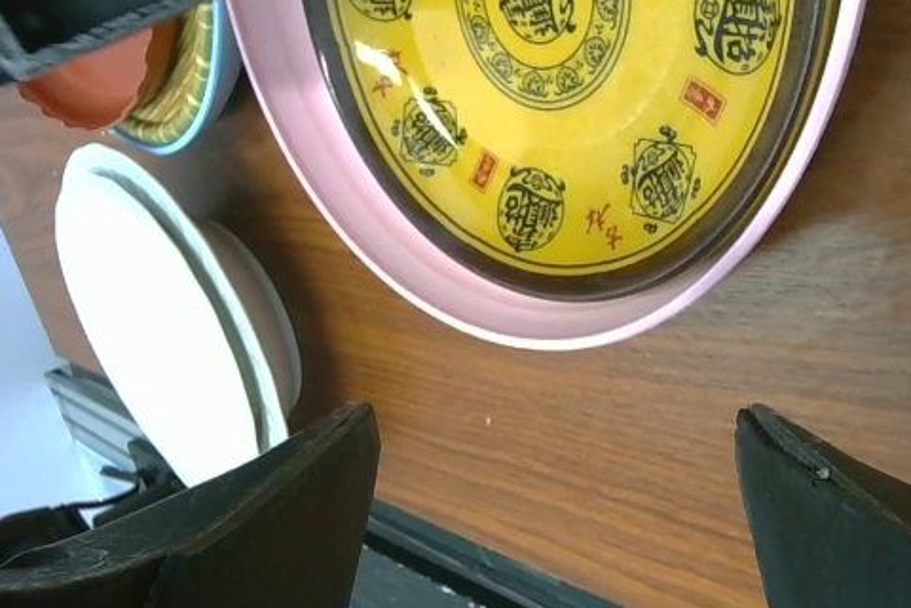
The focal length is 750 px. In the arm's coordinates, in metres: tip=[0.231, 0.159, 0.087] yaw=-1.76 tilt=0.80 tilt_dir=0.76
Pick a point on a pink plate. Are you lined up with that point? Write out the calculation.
Pink plate: pixel (348, 194)
Spot straight below the gripper: (734, 301)
Offset right in the picture ≈ -0.125 m
Offset up in the picture ≈ 0.014 m
Picture right, in the arm's axes = (cos(yaw), sin(yaw)) = (cos(-1.76), sin(-1.76)) = (-0.188, -0.982)
Picture up, in the arm's axes = (-sin(yaw), cos(yaw)) = (0.982, -0.188)
Move = offset right × picture right + offset up × picture up = -0.125 × (-0.188, -0.982) + 0.014 × (0.982, -0.188) = (0.037, 0.120) m
New position = tip + move = (0.231, 0.159) + (0.037, 0.120) = (0.268, 0.279) m
Distance to move = √(0.037² + 0.120²) = 0.126 m
Lined up (within 0.02 m)? 0.126 ≥ 0.02, so no
